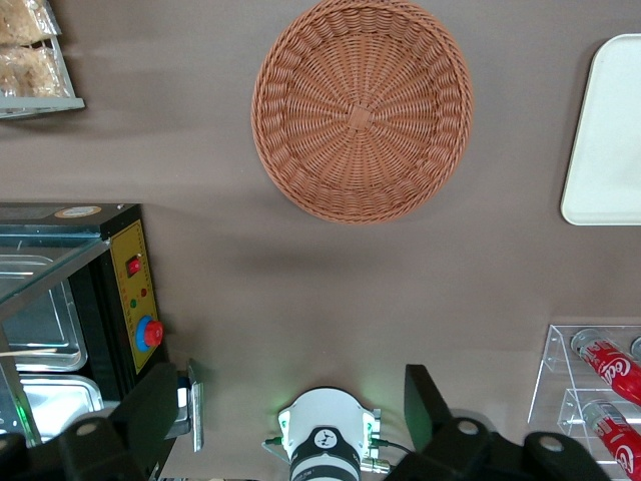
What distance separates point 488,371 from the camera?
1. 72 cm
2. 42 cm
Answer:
1
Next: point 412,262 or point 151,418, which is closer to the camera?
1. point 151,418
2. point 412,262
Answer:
1
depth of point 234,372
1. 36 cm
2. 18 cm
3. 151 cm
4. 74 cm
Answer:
4
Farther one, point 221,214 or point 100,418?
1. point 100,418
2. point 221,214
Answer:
2
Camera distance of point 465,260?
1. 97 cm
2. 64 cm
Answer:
2
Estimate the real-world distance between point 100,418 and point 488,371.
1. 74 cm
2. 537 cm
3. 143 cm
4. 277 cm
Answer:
1
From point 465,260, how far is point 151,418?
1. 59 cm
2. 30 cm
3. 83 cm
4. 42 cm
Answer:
1
